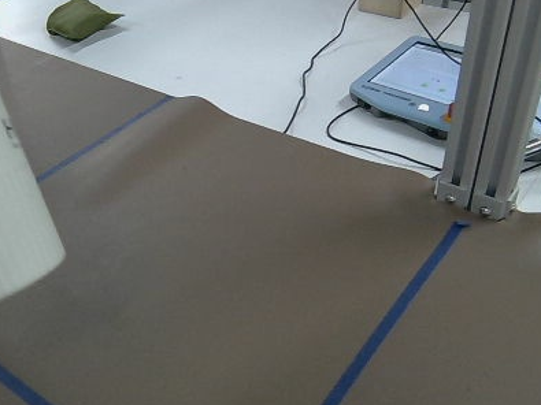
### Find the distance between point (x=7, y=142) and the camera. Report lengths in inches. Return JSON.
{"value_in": 13.5}

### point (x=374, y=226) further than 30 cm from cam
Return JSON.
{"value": true}

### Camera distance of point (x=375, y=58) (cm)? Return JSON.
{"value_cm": 111.1}

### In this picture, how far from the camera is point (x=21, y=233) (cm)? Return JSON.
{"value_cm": 34.3}

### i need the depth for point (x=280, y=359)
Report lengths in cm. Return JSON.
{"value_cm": 47.6}

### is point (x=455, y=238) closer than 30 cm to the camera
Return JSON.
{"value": false}

